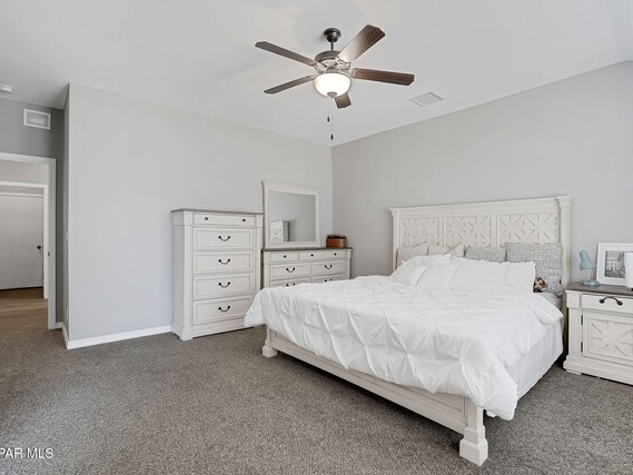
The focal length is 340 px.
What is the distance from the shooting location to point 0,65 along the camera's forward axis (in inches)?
128

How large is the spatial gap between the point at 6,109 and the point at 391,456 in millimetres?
5119

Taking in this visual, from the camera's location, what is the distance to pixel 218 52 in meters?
2.98

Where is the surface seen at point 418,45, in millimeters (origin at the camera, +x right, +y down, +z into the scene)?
(836, -1564, 2766)

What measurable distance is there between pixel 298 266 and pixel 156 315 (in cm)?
189

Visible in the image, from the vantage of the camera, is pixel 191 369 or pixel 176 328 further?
pixel 176 328

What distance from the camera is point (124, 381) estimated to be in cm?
283

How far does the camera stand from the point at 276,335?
3.24m

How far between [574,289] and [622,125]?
1.54m

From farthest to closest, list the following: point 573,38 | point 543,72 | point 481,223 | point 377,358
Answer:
1. point 481,223
2. point 543,72
3. point 573,38
4. point 377,358

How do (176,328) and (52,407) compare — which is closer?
(52,407)

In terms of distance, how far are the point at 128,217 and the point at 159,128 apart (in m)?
1.11

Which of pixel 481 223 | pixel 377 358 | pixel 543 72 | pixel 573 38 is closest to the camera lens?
pixel 377 358

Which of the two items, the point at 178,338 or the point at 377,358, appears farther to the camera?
the point at 178,338

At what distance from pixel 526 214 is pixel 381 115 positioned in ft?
6.95

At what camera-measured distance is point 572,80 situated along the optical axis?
322cm

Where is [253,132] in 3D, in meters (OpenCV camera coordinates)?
(-0.90, -1.50, 4.98)

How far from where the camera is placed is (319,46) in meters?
2.80

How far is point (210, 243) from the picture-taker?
4.09m

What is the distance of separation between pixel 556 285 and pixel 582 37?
6.89ft

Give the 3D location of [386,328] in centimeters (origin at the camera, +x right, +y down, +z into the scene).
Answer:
(44, 57, 213)

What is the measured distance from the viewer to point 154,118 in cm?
414

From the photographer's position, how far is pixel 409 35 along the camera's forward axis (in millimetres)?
2632
